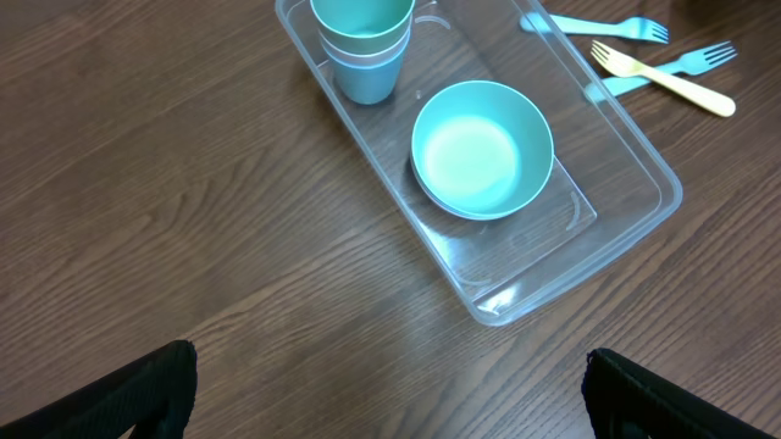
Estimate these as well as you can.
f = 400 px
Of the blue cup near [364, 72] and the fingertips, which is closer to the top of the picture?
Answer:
The blue cup near [364, 72].
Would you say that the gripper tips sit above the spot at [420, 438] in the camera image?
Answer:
Yes.
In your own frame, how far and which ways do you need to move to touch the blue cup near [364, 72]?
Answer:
Left 0.023 m, up 0.039 m, forward 0.275 m.
